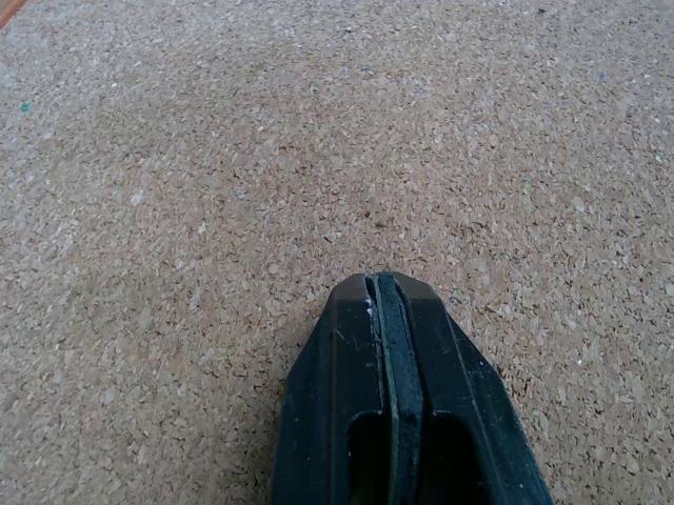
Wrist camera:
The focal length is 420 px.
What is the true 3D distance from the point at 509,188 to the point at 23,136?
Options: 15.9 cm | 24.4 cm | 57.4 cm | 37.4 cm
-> 15.9 cm
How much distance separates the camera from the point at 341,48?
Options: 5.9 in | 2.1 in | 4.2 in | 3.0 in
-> 5.9 in
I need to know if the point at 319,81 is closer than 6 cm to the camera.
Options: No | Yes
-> No
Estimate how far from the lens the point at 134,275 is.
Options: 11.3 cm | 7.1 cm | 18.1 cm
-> 11.3 cm
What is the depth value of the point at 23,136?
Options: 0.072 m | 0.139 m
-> 0.139 m
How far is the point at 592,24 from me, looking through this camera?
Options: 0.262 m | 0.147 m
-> 0.147 m
